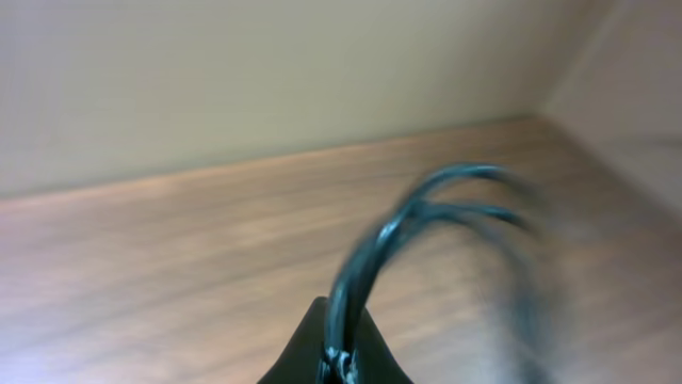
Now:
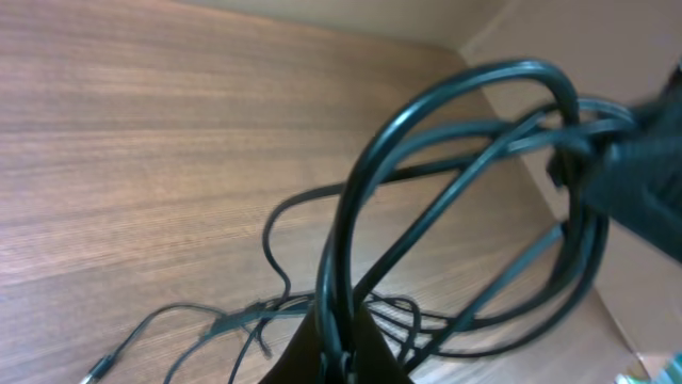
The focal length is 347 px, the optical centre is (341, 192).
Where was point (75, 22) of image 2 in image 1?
[224, 195]
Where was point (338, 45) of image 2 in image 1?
[424, 147]
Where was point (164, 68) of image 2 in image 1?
[289, 212]
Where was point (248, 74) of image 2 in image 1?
[354, 196]
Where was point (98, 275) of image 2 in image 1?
out of view
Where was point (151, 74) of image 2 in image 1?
[280, 219]
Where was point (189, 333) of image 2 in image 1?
out of view
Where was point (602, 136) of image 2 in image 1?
moved
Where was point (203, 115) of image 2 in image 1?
[325, 244]
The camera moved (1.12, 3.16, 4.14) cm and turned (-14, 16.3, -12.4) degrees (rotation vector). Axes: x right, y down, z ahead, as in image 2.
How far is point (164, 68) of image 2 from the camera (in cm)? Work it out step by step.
Match in image 1: (289, 212)
Lens distortion: small
Without the rotation = (289, 212) rotated by (14, -16.3, 12.4) degrees = (185, 100)
Disparity in y = 100 - 68 = 32 px
Pixels from centre = 100 - 192 = -92 px
Depth = (focal length * move down - pixels from centre * move ahead) / disparity = (347 * 3.16 - (-92) * 4.14) / 32 = (1096.52 - (-380.88)) / 32 = 1477.4 / 32 = 46.2 cm
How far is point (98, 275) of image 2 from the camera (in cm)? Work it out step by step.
Match in image 1: out of view, so can't triangulate
Depth ≈ 32.1 cm
